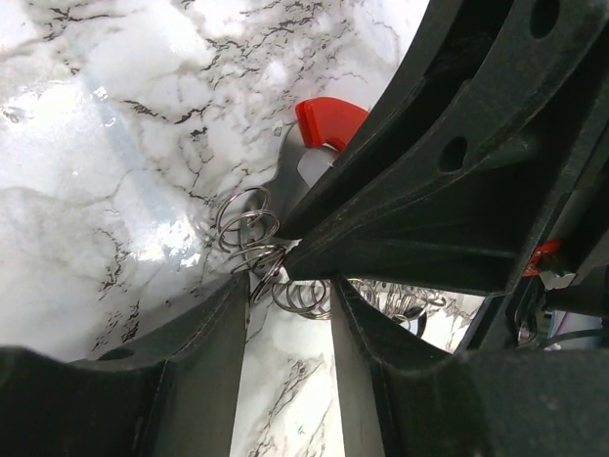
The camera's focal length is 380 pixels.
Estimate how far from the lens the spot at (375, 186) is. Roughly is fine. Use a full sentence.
The distance between the lens and the spot at (375, 186) is 5 in.

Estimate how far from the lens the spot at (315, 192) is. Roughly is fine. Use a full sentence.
The distance between the lens and the spot at (315, 192) is 6 in.

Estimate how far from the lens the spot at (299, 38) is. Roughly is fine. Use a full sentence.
The distance between the lens and the spot at (299, 38) is 7 in.

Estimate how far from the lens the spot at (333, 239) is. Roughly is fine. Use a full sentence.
The distance between the lens and the spot at (333, 239) is 5 in.

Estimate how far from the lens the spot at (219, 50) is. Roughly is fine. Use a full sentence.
The distance between the lens and the spot at (219, 50) is 6 in.

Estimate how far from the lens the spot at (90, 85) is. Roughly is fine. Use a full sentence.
The distance between the lens and the spot at (90, 85) is 4 in.

